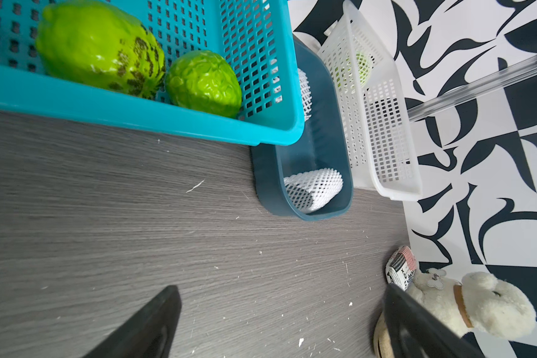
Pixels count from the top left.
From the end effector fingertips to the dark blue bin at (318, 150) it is 30.5cm.
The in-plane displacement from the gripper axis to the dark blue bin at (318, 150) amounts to 7.5cm right and 3.8cm down.
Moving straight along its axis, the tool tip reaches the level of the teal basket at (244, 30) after 24.2cm.
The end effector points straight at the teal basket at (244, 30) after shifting 4.0cm left and 12.6cm up.
